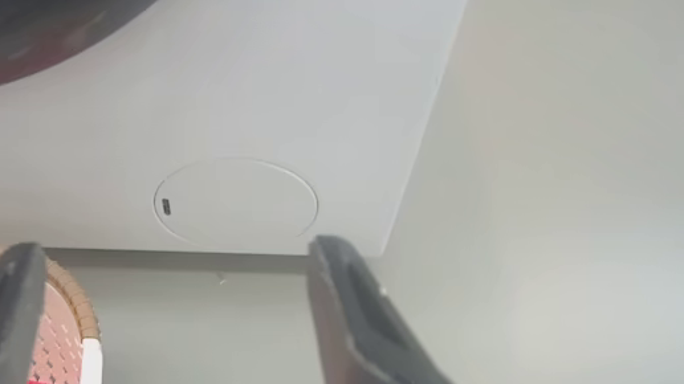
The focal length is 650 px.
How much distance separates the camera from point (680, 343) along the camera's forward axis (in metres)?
0.462

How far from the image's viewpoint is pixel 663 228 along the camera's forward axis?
20.33 inches

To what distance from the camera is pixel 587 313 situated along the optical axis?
1.579 feet

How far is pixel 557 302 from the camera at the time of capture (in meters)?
0.489

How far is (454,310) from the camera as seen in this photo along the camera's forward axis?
1.609 feet

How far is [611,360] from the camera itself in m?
0.459

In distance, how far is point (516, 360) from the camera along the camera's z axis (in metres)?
0.465

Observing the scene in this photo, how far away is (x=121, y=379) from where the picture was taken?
424mm
